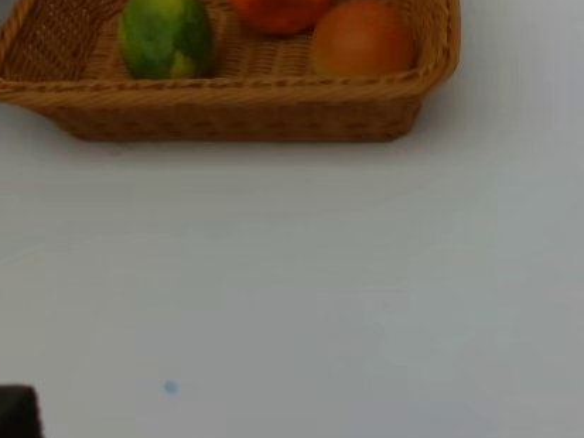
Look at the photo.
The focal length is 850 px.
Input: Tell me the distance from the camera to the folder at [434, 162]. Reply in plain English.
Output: I don't see any folder in this image.
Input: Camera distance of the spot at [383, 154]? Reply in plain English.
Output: I'd say 0.532 m.
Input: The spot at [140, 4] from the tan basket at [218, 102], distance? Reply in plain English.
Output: 0.105 m or so.
